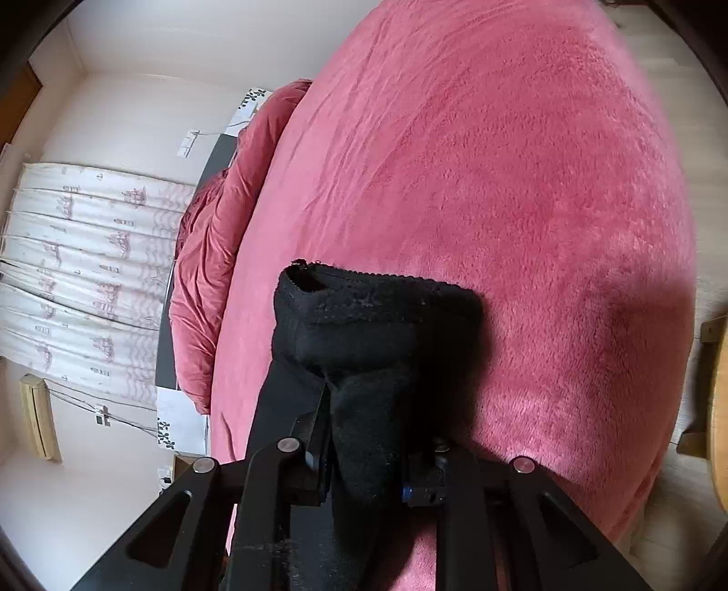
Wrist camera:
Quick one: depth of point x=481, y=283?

0.105 metres

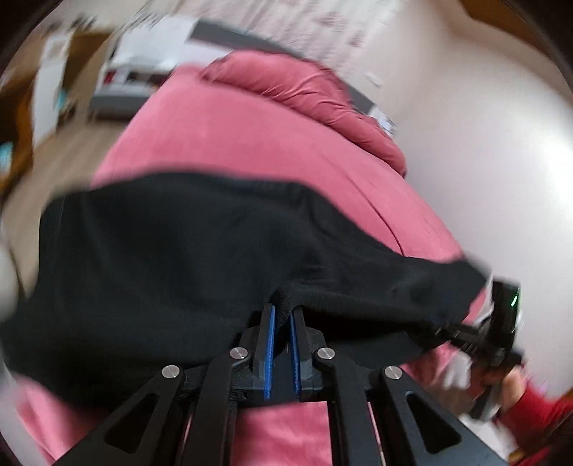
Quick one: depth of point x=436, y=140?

1.989 metres

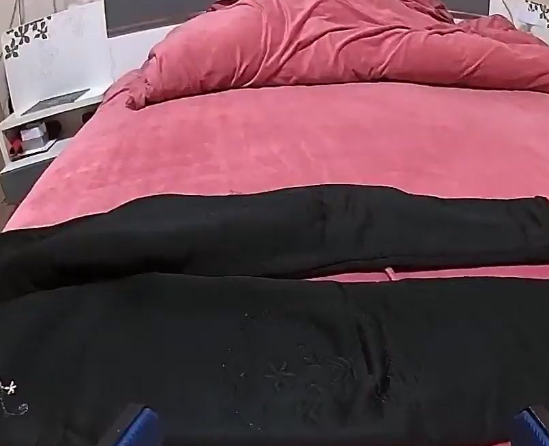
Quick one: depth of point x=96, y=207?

0.685 metres

